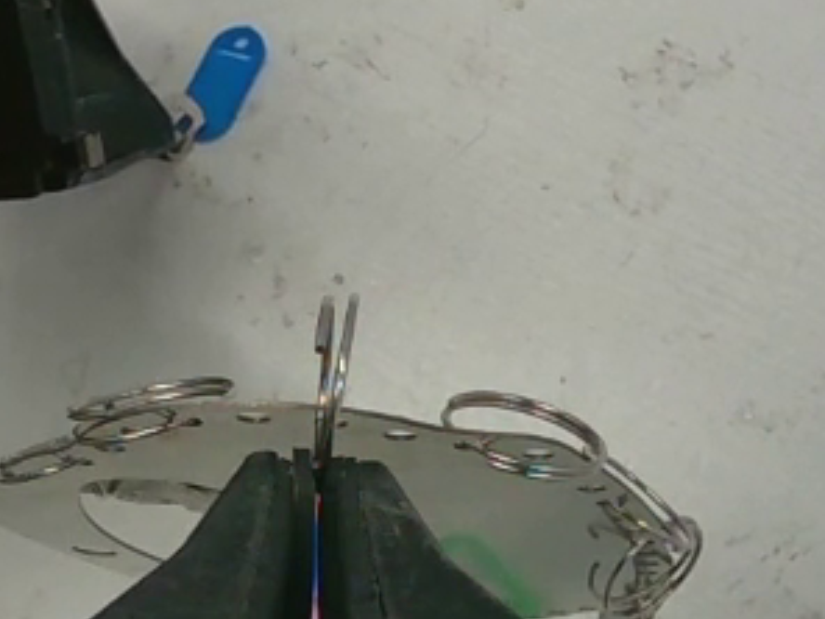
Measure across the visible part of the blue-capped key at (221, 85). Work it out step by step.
Actual size ~ 4.7 cm
Opposite edges: (195, 138), (250, 29)
Apparent size = sqrt((250 - 195)**2 + (138 - 29)**2) = 122 px
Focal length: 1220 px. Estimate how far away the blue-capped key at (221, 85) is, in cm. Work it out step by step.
Distance from the camera = focal length * actual size / apparent size = 1220 * 4.7 / 122 = 47.0 cm
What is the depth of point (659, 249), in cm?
39.6
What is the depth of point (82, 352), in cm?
41.4
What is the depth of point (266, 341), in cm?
40.5
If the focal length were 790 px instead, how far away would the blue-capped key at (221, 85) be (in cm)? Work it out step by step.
Distance from the camera = focal length * actual size / apparent size = 790 * 4.7 / 122 = 30.4 cm
